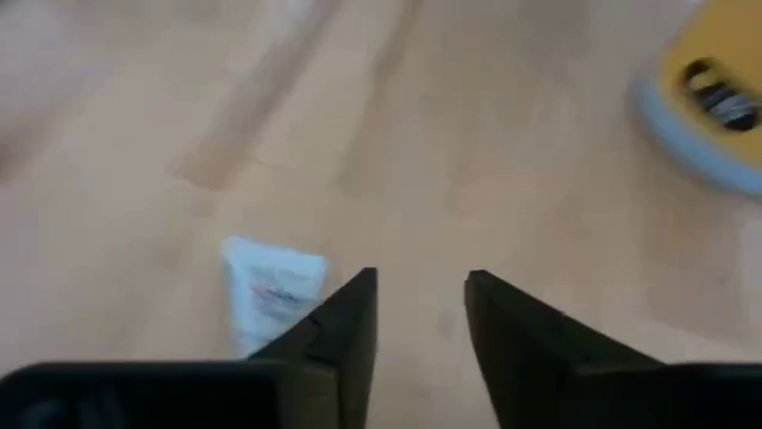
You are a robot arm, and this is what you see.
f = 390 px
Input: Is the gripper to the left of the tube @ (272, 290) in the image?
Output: No.
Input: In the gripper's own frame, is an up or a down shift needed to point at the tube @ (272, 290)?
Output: Down.
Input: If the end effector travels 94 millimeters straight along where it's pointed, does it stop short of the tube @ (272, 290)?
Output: No.
